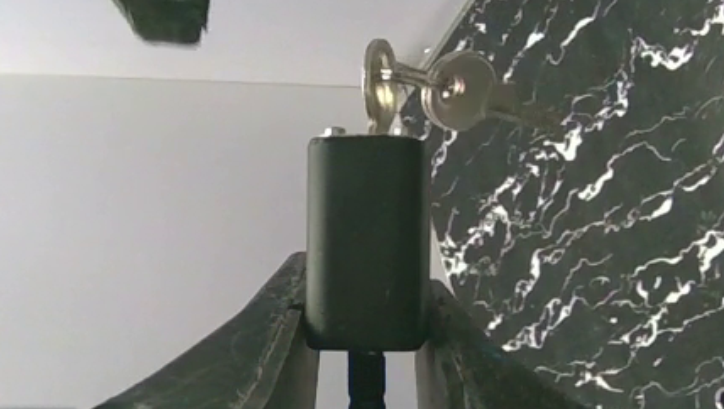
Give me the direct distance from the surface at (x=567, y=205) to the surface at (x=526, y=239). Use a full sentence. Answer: The direct distance between the surface at (x=567, y=205) and the surface at (x=526, y=239) works out to 7.7 cm.
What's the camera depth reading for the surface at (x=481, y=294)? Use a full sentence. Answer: The estimated depth of the surface at (x=481, y=294) from the camera is 87.5 cm.
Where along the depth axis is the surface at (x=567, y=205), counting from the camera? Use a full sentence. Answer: The distance between the lens and the surface at (x=567, y=205) is 72.7 cm.
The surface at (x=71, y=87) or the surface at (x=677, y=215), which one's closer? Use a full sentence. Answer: In the comparison between the surface at (x=677, y=215) and the surface at (x=71, y=87), the closer to the camera is the surface at (x=677, y=215).
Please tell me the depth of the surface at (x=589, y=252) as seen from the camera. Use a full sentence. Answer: From the lens, the surface at (x=589, y=252) is about 69.9 cm away.
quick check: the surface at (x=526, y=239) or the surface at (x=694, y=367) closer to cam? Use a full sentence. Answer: Comparing the surface at (x=526, y=239) with the surface at (x=694, y=367), the nearer to the camera is the surface at (x=694, y=367).
